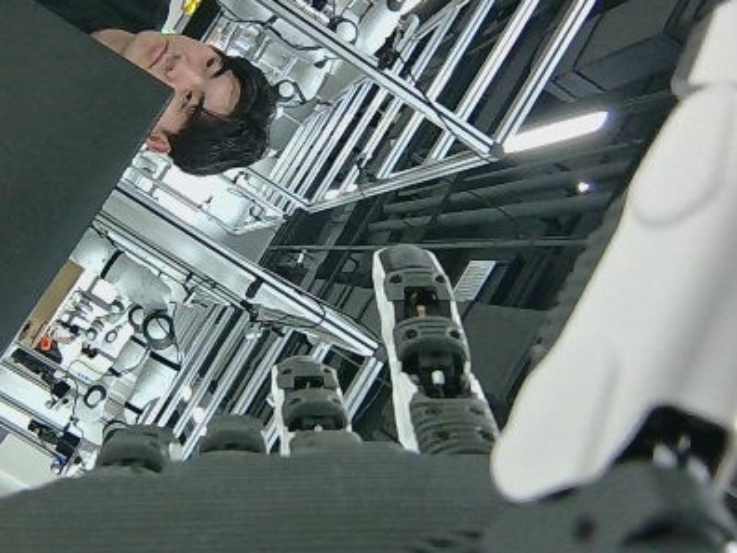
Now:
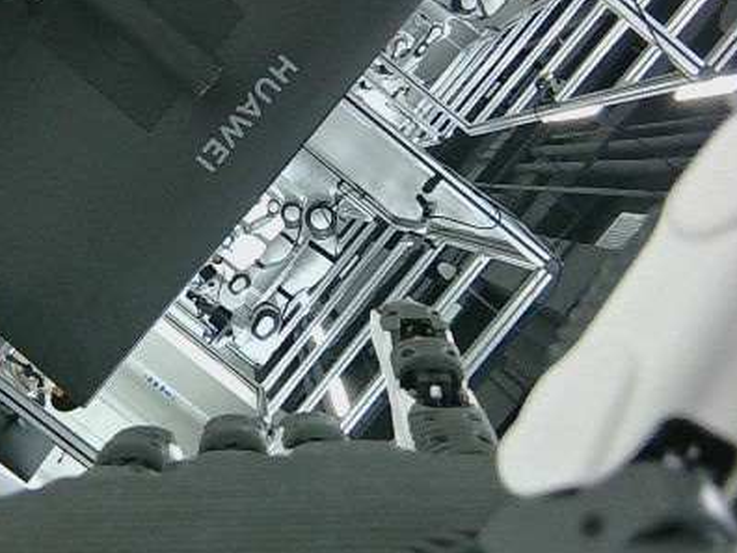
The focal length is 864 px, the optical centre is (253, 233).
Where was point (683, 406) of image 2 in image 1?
on the gripper
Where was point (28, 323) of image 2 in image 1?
out of view
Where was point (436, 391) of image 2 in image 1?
on the gripper
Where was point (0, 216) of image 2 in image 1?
out of view
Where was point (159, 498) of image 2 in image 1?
on the gripper
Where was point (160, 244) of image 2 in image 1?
out of view
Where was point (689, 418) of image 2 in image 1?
on the gripper
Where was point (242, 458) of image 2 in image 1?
on the gripper
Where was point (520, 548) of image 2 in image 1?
on the gripper
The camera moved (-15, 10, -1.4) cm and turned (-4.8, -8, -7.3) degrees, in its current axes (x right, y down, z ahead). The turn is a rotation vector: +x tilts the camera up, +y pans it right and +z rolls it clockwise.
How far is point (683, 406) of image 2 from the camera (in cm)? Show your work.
Match in image 1: it moves with the camera, so can't triangulate
Estimated depth ≈ 7.2 cm
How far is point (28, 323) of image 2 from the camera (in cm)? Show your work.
Match in image 1: out of view, so can't triangulate
Estimated depth ≈ 68.0 cm
